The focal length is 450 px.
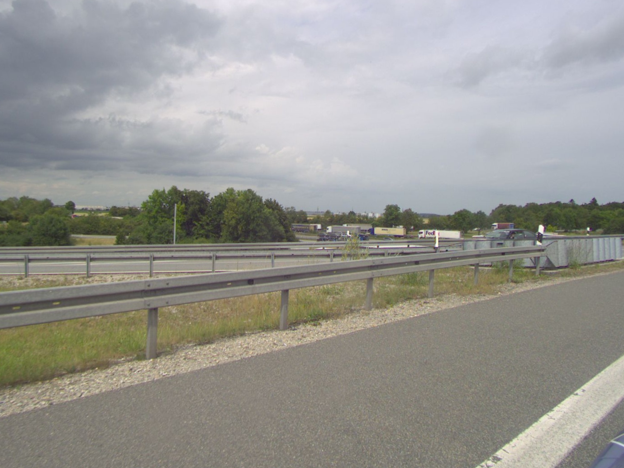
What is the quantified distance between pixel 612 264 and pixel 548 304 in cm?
1033

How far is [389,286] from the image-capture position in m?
11.3

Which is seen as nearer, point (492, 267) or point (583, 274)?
point (583, 274)

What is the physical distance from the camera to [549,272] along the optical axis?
14.1 meters

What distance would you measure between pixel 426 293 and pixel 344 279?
3524 mm

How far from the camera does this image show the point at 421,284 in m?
11.5

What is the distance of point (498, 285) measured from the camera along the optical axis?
1072 centimetres

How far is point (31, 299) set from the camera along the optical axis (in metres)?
10.1

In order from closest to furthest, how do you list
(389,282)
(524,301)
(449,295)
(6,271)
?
(524,301) → (449,295) → (389,282) → (6,271)

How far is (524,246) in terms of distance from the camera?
40.2 ft

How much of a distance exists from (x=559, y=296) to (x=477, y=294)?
1.46 m

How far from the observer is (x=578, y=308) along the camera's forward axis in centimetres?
805

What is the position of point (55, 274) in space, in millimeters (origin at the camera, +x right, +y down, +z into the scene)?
(-8646, 1320, 14387)

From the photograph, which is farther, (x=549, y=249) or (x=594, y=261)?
(x=594, y=261)

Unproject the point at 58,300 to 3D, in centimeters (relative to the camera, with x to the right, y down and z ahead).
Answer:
(-616, 155, 1037)

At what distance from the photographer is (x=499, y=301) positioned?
8.53 meters

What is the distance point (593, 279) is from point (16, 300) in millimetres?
13848

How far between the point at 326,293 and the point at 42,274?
10.4 metres

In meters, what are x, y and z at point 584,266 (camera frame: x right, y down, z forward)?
(8.40, 0.95, 14.98)

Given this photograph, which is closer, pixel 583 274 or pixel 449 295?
pixel 449 295

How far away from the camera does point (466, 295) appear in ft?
30.4

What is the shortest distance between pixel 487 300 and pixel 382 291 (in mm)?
2255

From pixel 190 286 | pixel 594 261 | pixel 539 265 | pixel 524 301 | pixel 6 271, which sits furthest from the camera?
pixel 594 261
